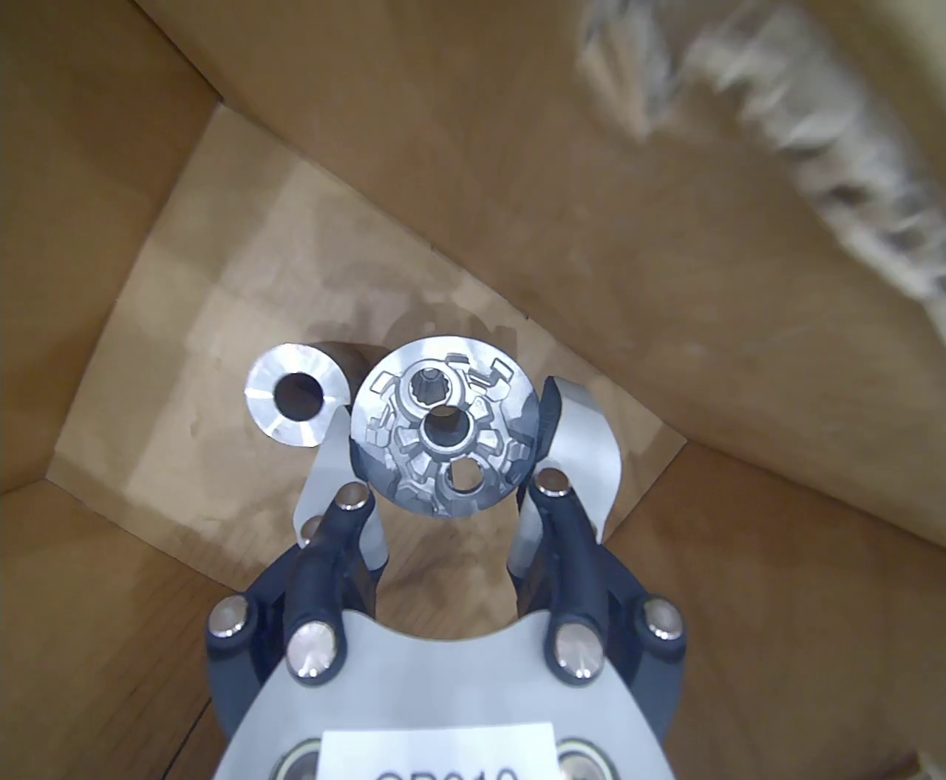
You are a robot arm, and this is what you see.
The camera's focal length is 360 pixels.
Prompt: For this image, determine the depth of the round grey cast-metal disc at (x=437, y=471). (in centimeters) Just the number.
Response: 10.5

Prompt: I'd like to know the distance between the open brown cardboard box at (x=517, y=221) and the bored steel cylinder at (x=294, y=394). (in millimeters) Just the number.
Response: 101

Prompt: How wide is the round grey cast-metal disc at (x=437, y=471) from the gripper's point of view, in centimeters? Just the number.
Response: 5.5

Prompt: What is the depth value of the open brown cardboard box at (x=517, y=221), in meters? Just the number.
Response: 0.087

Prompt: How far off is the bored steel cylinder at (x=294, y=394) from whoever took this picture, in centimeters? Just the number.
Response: 13.6

